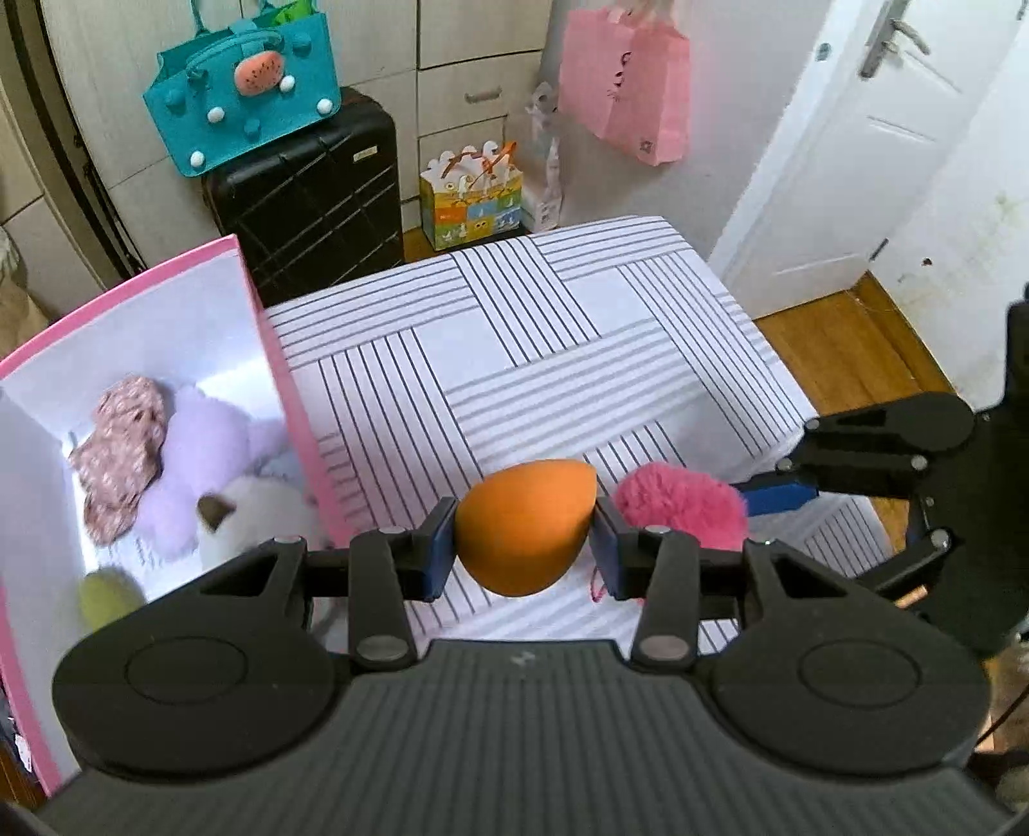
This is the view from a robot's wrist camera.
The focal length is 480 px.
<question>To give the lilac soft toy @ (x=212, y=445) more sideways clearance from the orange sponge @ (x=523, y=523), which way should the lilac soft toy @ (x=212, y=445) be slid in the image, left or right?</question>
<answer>left</answer>
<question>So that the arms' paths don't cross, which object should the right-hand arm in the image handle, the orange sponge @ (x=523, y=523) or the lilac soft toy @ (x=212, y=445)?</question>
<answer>the orange sponge</answer>
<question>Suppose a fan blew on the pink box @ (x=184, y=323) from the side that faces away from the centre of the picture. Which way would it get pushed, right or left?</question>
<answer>right</answer>
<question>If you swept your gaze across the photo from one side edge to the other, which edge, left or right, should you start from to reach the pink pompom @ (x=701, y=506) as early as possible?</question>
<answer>right</answer>
